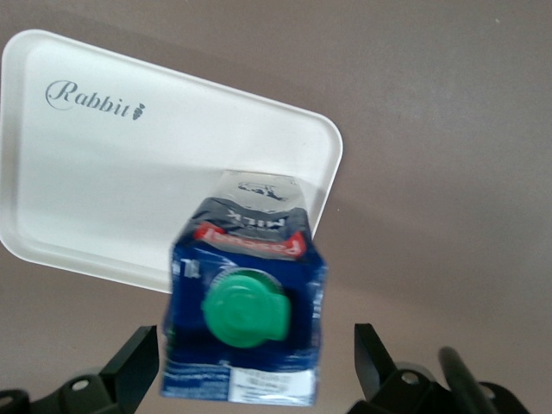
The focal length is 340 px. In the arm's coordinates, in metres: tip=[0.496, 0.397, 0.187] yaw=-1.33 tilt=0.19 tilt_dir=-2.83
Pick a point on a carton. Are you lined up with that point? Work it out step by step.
Carton: at (245, 303)
Where the gripper would land: (256, 329)
Offset right in the picture: about -0.003 m
Offset up in the picture: about 0.026 m
Picture right, in the arm's axes = (cos(yaw), sin(yaw)) = (cos(-1.33), sin(-1.33)) = (0.238, -0.971)
Picture up, in the arm's axes = (-sin(yaw), cos(yaw)) = (0.971, 0.238)
Move = offset right * picture right + offset up * picture up = -0.003 * (0.238, -0.971) + 0.026 * (0.971, 0.238) = (0.025, 0.009) m
Goal = tip + move = (0.496, 0.397) + (0.025, 0.009) = (0.521, 0.406) m
Length of the move = sqrt(0.025^2 + 0.009^2) = 0.027 m
Lined up (within 0.02 m)? 0.027 >= 0.02, so no
